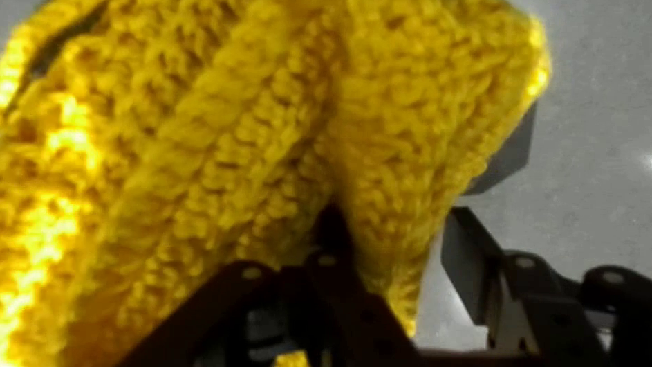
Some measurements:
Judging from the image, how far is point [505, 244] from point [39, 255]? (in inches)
7.0 inches

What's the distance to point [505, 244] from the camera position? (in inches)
8.7 inches

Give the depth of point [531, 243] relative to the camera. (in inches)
8.9 inches

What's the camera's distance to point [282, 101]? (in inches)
4.8 inches

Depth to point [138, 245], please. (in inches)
4.9 inches

